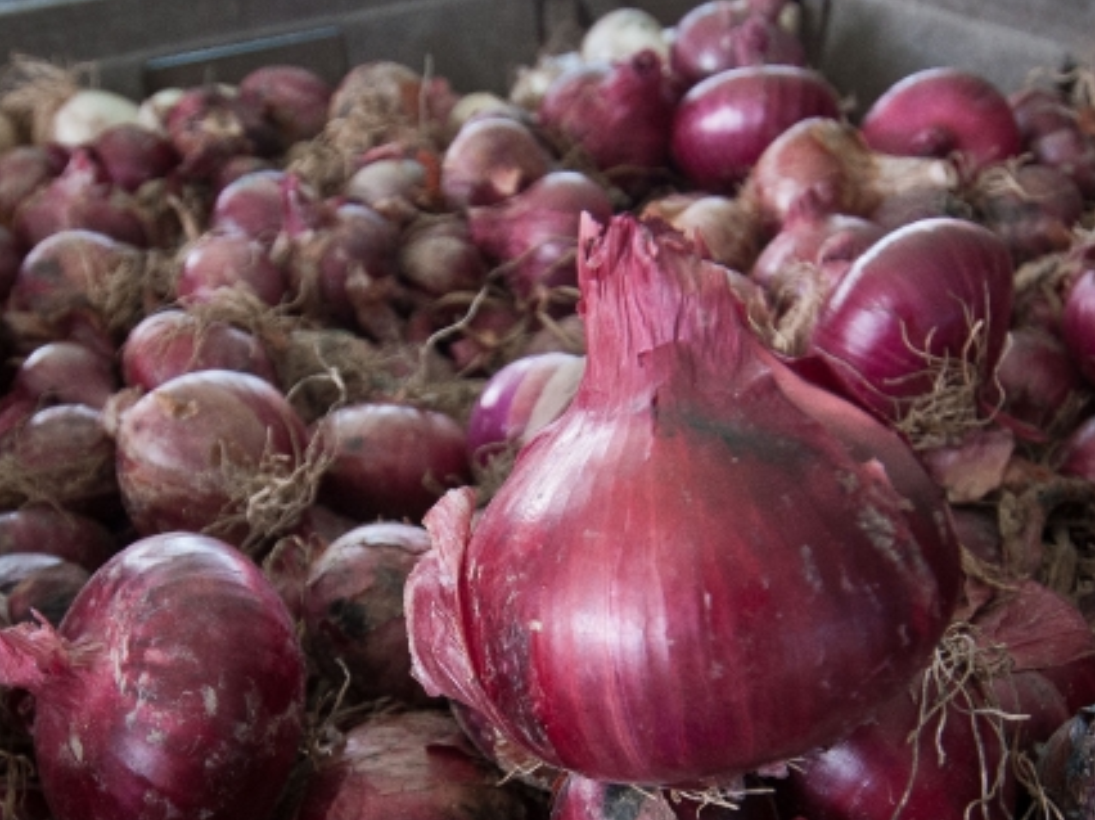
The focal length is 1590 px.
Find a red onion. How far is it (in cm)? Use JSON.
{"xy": [674, 551], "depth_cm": 28.8}
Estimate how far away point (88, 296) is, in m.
0.606
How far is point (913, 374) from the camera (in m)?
0.452
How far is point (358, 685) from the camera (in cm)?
42.1
